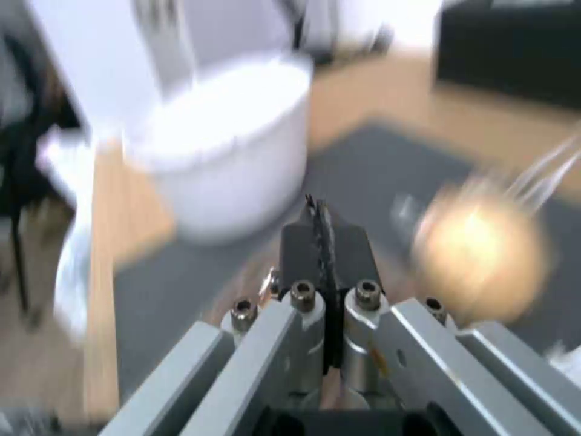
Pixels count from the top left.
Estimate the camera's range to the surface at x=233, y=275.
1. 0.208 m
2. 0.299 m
2
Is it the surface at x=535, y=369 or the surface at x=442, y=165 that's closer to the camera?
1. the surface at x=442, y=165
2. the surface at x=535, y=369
2
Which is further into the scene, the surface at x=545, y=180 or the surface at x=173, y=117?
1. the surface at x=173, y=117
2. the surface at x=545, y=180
1
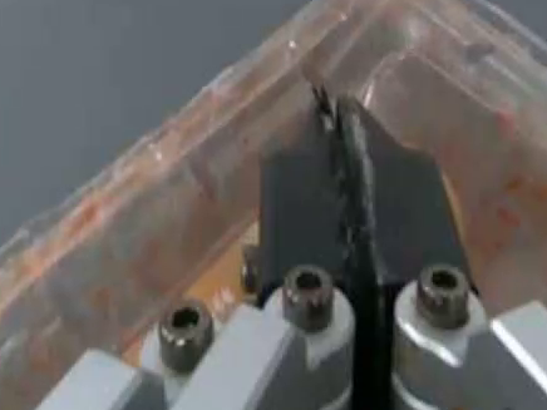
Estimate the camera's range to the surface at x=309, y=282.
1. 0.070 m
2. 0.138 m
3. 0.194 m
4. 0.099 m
4
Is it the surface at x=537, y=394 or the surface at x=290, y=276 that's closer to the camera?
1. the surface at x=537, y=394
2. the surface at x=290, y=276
1
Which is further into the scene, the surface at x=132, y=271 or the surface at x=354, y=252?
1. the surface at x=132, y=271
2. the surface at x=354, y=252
1
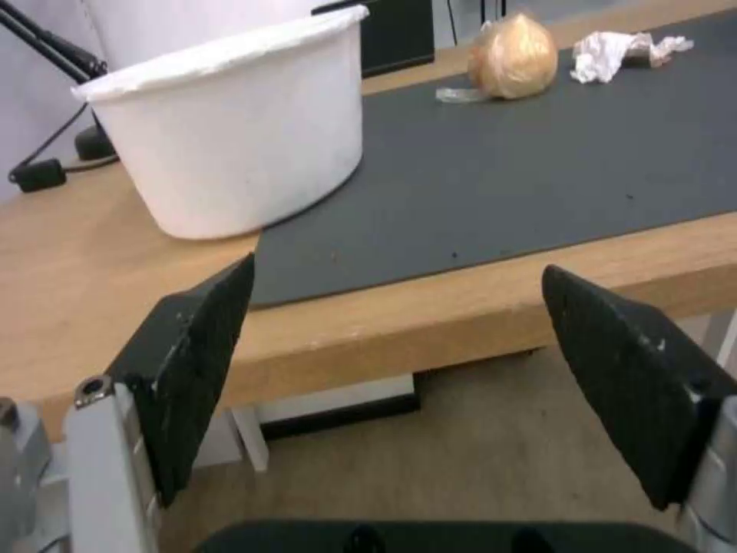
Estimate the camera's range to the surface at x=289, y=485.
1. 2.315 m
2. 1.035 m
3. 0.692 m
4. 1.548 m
2
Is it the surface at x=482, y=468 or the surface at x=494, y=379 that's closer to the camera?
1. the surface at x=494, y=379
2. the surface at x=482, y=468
2
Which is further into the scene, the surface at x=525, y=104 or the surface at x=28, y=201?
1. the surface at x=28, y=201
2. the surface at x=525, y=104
1
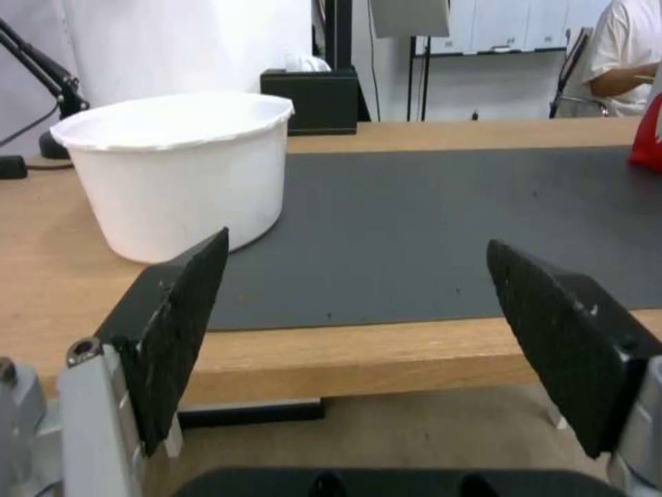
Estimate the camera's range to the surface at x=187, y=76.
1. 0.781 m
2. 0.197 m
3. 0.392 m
1
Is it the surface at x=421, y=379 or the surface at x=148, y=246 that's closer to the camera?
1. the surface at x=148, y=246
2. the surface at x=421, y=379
2
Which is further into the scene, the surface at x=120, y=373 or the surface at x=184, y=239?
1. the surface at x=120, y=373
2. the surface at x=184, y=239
2
